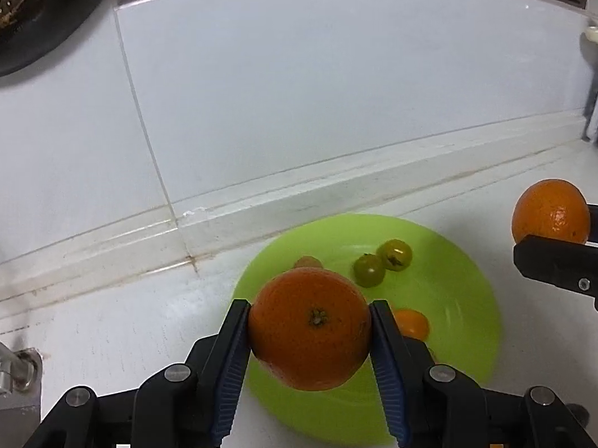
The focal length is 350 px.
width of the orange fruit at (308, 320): 4 cm
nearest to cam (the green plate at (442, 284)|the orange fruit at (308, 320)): the orange fruit
